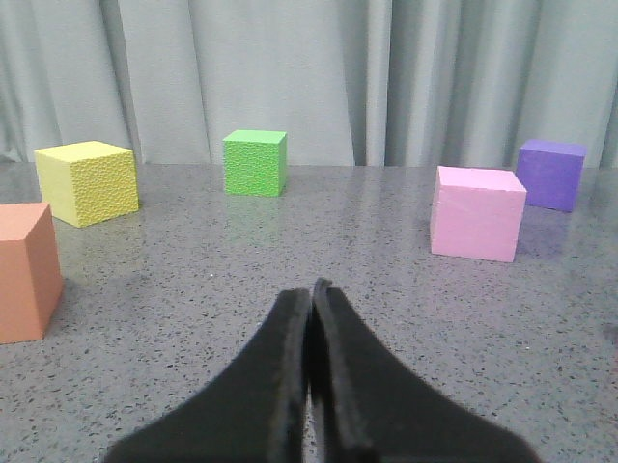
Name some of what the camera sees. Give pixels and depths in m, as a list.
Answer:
- yellow cube (88,182): 0.413 m

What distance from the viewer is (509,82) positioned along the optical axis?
643mm

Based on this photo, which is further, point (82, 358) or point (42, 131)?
point (42, 131)

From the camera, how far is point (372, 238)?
41.2cm

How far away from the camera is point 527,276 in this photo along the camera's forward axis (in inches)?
13.96

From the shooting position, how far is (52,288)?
293 millimetres

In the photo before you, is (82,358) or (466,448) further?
(82,358)

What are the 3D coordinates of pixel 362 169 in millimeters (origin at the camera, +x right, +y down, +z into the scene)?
(71, -55, 636)

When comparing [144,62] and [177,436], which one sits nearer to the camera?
[177,436]

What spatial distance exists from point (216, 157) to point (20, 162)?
0.248m

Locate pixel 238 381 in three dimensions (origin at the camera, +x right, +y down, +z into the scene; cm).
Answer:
(-1.1, 2.7, 7.4)

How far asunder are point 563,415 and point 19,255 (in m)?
0.279

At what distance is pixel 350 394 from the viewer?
0.071 meters

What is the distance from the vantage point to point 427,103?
645mm

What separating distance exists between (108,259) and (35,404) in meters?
0.152

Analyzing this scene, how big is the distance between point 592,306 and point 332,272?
175mm

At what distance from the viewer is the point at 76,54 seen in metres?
0.578

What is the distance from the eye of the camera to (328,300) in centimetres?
11.2
